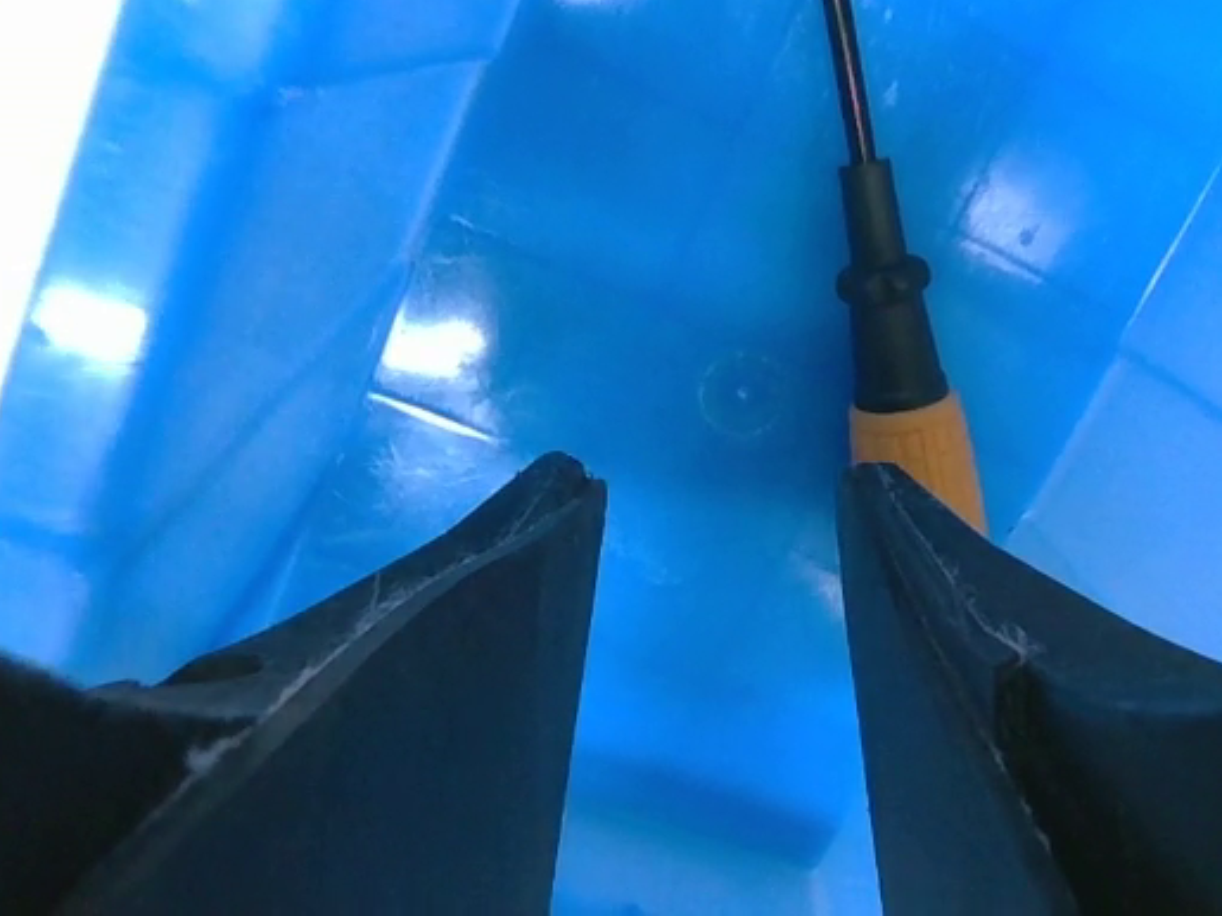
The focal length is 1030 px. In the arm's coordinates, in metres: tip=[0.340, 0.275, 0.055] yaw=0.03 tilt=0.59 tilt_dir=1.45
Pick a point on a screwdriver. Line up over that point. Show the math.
Screwdriver: at (907, 418)
Going straight down, the gripper lands at: (694, 381)
Gap right in the image ≈ 0.035 m
Gap up in the image ≈ -0.002 m
Image right, in the arm's axes = (cos(yaw), sin(yaw)) = (cos(0.03), sin(0.03)) = (1.000, 0.030)
Image up, in the arm's axes = (-sin(yaw), cos(yaw)) = (-0.030, 1.000)
Move = gap right × image right + gap up × image up = 0.035 × (1.000, 0.030) + (-0.002) × (-0.030, 1.000) = (0.035, -0.001) m
Target = tip + move = (0.340, 0.275) + (0.035, -0.001) = (0.375, 0.274) m
Distance to move = √(0.035² + (-0.001)²) = 0.035 m
Lined up already (within 0.02 m)? 0.035 ≥ 0.02, so no
